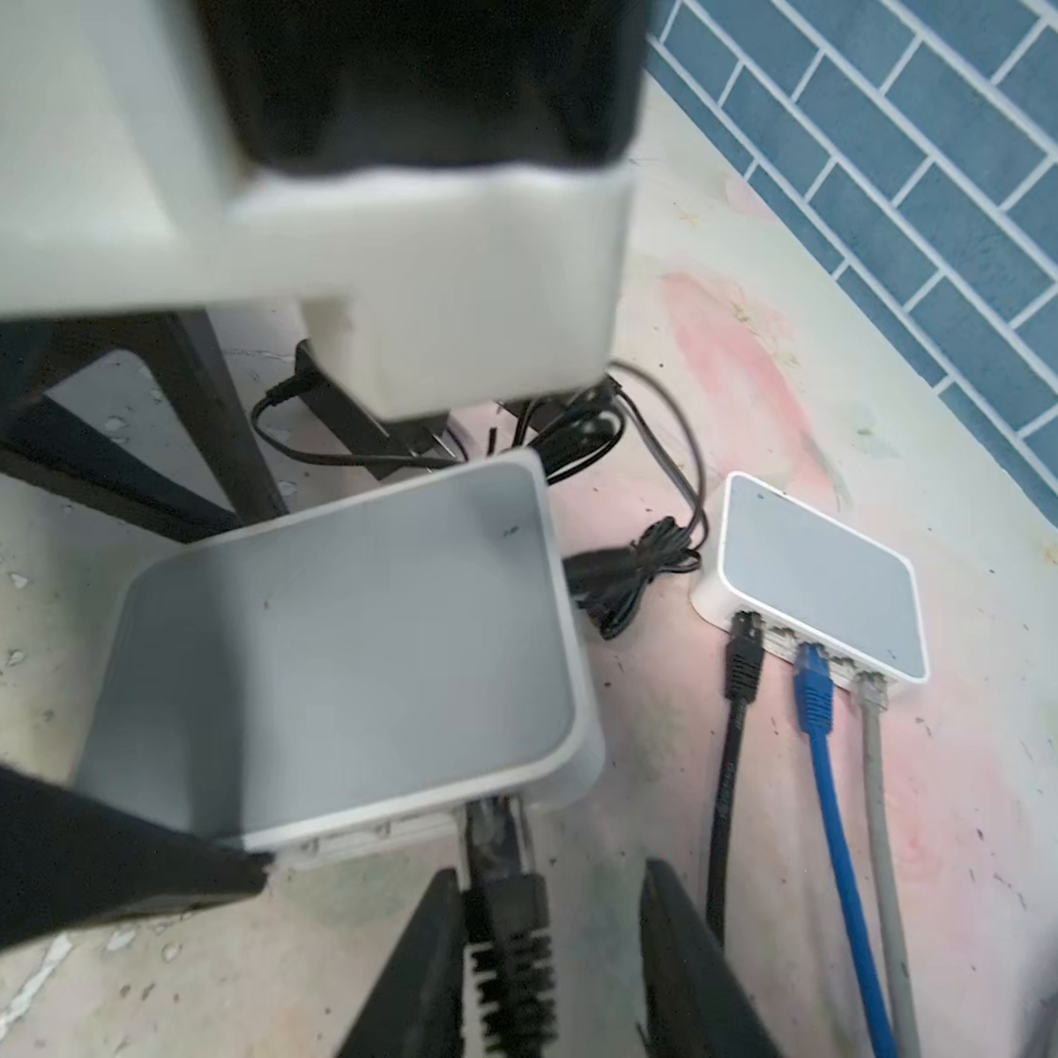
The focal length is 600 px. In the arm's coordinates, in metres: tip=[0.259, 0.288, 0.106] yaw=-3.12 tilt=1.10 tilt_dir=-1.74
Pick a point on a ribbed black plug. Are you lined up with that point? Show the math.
Ribbed black plug: pixel (504, 934)
Going straight down, the gripper lands at: (533, 897)
Offset right in the picture ≈ -0.004 m
Offset up in the picture ≈ -0.005 m
Picture right, in the arm's axes = (cos(yaw), sin(yaw)) = (cos(-3.12), sin(-3.12)) = (-1.000, -0.022)
Picture up, in the arm's axes = (-sin(yaw), cos(yaw)) = (0.022, -1.000)
Move = offset right × picture right + offset up × picture up = -0.004 × (-1.000, -0.022) + (-0.005) × (0.022, -1.000) = (0.004, 0.005) m
Goal = tip + move = (0.259, 0.288) + (0.004, 0.005) = (0.263, 0.293) m
Distance to move = √(0.004² + 0.005²) = 0.006 m
Lined up (within 0.02 m)? 0.006 < 0.02, so yes
